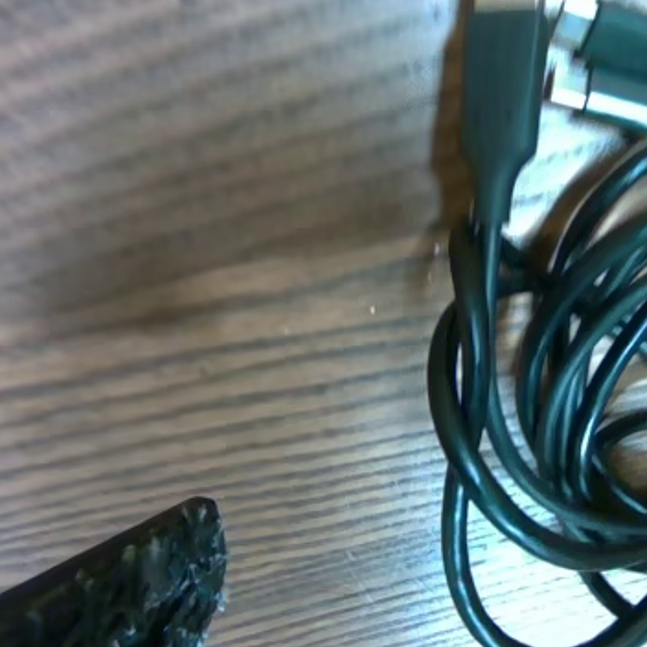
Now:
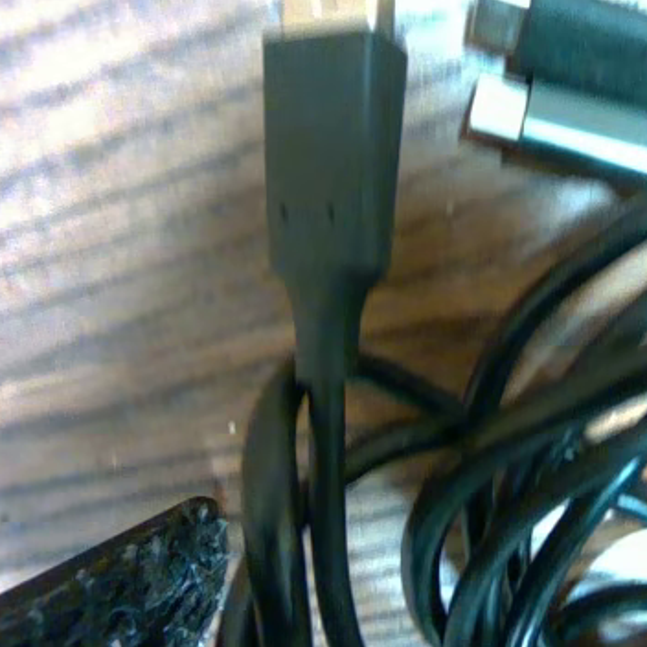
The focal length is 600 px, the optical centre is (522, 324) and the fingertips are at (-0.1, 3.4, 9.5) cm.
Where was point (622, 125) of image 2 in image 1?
out of view
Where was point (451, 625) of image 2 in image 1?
[543, 414]
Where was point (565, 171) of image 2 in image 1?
[606, 127]
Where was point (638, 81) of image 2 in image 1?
out of view
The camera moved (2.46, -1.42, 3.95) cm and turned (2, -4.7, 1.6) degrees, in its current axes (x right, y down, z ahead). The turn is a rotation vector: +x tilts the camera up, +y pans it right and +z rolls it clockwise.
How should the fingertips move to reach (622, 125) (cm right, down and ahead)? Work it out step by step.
Same point in image 1: out of view, so can't triangulate
Depth ≈ 8.2 cm
Right of the camera = (x - centre x) * depth / focal length = (622 - 522) * 8.2 / 600 = 1.4 cm
Down from the camera = (y - centre y) * depth / focal length = (125 - 324) * 8.2 / 600 = -2.7 cm
From the fingertips = (right, down, depth) - fingertips = (1.4, -2.7, 8.2) - (-0.1, 3.4, 9.5) = (1.5, -6.1, -1.3) cm
Is that point where the fingertips would close? no
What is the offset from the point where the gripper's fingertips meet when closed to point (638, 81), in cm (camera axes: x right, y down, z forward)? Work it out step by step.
Same point in image 1: out of view, so can't triangulate
Depth ≈ 8.1 cm
Right of the camera = (x - centre x) * depth / focal length = (638 - 522) * 8.1 / 600 = 1.6 cm
Down from the camera = (y - centre y) * depth / focal length = (81 - 324) * 8.1 / 600 = -3.3 cm
From the fingertips = (right, down, depth) - fingertips = (1.6, -3.3, 8.1) - (-0.1, 3.4, 9.5) = (1.7, -6.7, -1.4) cm
Is that point where the fingertips would close? no
